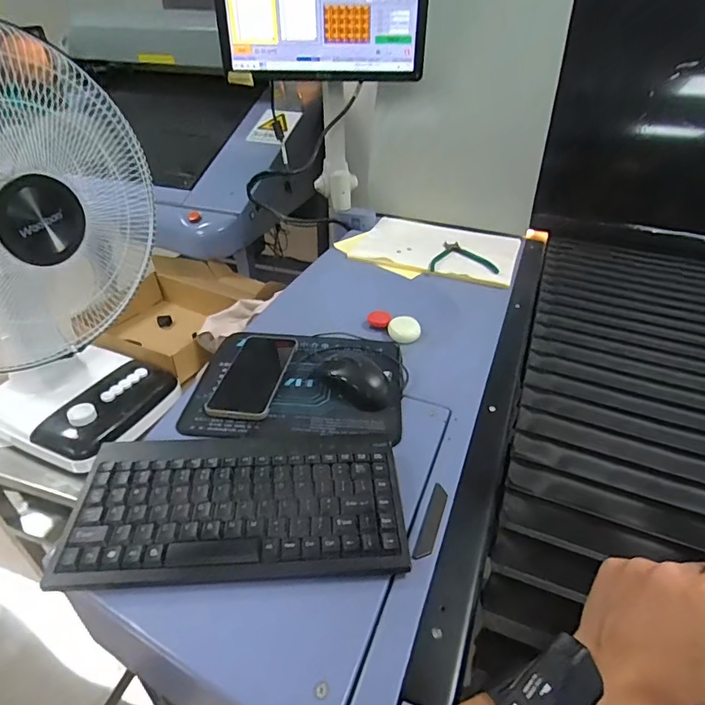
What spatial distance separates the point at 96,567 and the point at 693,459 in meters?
0.61

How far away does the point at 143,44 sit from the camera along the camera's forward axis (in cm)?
177.8

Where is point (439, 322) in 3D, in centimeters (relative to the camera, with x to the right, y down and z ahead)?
(14.0, -4.8, 74.3)

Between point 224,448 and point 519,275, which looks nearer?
point 224,448

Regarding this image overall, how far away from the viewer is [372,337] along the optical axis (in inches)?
29.42

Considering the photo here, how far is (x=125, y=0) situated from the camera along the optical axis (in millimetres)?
1711

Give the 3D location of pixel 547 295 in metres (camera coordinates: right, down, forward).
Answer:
(0.337, -0.098, 0.804)

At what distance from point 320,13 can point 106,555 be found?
87.4 centimetres

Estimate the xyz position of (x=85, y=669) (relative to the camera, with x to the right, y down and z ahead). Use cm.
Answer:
(-34.3, 40.8, 59.7)

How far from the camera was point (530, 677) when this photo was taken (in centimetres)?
25.5

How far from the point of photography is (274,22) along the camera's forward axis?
81.2 cm

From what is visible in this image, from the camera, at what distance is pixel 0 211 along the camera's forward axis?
2.026ft

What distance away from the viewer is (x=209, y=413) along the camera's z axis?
21.38 inches

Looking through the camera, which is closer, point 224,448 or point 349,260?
point 224,448

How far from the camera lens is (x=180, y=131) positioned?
5.883 ft

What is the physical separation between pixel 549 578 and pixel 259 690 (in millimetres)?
258

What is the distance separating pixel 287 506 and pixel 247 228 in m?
1.29

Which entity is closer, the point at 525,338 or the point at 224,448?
the point at 224,448

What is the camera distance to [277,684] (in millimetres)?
327

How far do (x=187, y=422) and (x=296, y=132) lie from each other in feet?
4.79

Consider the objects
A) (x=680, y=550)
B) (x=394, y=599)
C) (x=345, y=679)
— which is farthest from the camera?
(x=680, y=550)

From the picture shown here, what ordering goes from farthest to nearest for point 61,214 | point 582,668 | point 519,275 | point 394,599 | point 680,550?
point 519,275
point 61,214
point 680,550
point 394,599
point 582,668

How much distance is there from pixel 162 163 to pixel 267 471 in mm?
1619
